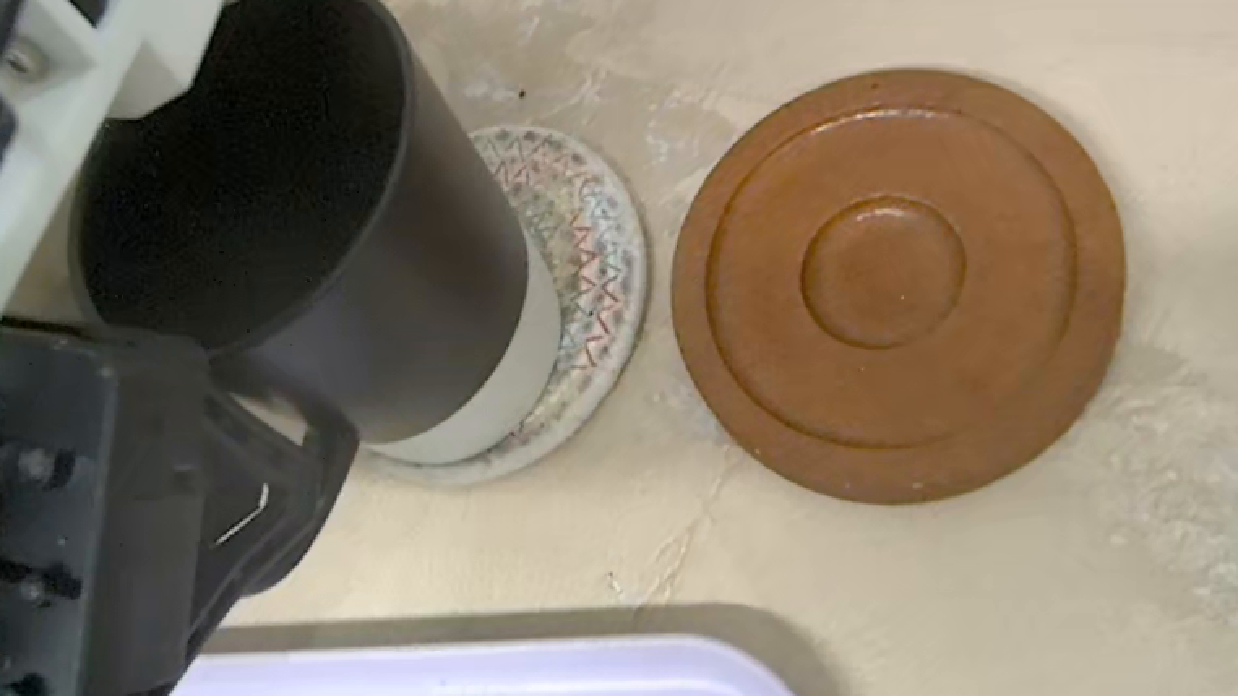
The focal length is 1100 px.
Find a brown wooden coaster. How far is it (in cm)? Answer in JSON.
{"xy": [896, 252], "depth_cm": 28.2}
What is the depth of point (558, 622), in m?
0.282
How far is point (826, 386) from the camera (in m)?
0.272
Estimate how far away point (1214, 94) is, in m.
0.276
